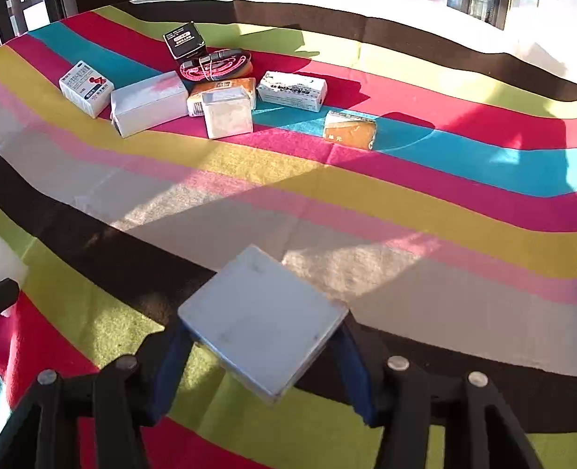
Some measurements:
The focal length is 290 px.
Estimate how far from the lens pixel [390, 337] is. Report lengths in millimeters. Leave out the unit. 145
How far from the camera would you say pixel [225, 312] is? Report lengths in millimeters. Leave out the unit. 93
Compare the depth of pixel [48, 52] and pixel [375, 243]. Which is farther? pixel [48, 52]
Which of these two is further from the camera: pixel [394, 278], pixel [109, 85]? pixel [109, 85]
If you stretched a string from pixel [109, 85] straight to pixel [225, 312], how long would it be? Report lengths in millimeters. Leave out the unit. 328
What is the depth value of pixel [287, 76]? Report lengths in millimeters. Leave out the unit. 294
